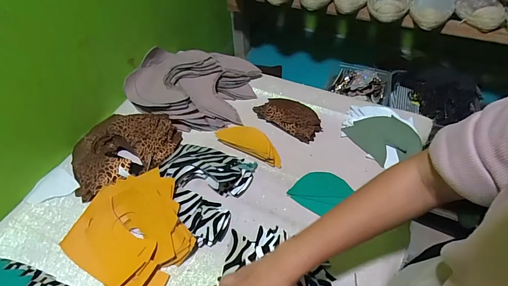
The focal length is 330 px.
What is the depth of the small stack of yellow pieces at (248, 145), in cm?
64.4
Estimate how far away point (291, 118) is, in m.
0.680
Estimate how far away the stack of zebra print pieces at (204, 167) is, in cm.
59.3
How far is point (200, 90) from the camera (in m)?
0.686
